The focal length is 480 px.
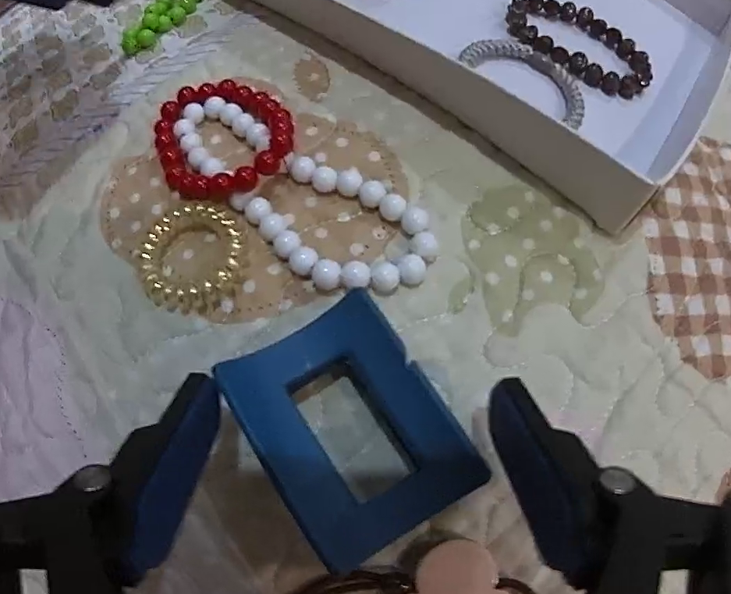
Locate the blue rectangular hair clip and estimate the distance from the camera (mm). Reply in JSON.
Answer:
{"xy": [294, 428], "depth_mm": 118}

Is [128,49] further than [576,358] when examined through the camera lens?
Yes

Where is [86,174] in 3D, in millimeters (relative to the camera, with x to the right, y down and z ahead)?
(-122, -52, 178)

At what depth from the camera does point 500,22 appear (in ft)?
0.67

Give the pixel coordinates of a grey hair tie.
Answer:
(539, 63)

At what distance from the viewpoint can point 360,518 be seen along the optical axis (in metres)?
0.11

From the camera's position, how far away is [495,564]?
120mm

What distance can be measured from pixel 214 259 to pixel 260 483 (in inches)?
3.06

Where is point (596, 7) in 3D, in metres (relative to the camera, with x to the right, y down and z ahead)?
(0.135, -0.162, 0.213)

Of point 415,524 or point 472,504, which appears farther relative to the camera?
point 472,504

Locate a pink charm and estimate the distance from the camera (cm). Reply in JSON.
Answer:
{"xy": [454, 588], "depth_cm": 11.8}

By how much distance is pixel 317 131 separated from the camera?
18.2 centimetres

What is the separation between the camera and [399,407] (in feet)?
0.40

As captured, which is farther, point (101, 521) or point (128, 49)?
point (128, 49)

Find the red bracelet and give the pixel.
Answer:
[224, 139]

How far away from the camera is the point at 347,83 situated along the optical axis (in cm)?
19.1

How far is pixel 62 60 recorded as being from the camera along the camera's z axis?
0.21 meters

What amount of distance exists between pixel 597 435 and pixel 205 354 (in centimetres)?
13.2

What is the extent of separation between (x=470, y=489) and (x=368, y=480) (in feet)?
0.12

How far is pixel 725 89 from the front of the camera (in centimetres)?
19.6

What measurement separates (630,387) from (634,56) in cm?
16.2

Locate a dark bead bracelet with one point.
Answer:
(579, 45)
